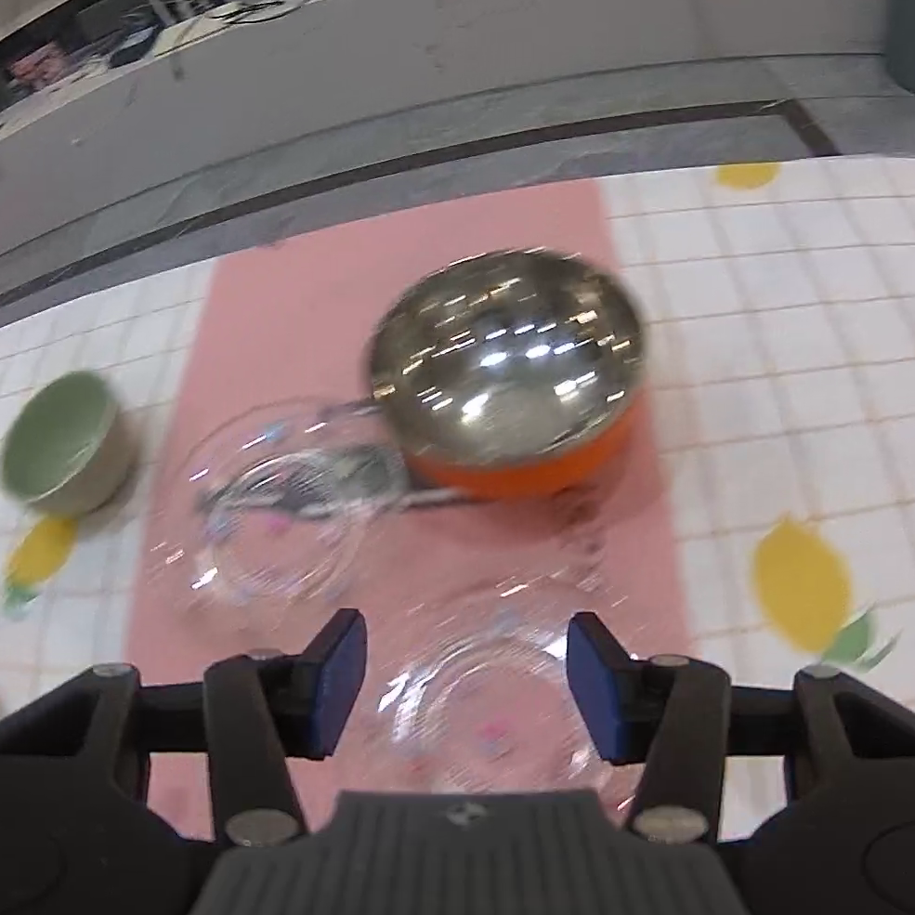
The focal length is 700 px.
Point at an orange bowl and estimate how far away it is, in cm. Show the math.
Position in the image: (506, 392)
Opposite edges: (370, 373), (642, 373)
Size in pixels = 642 - 370 = 272 px
Real size ~ 12.4 cm
Depth = focal length * real size / size in pixels = 700 * 12.4 / 272 = 31.9 cm
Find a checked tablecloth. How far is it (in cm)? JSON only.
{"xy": [896, 412], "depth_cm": 32.0}
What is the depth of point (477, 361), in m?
0.341
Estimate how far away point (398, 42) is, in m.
1.202
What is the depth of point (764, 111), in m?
1.121
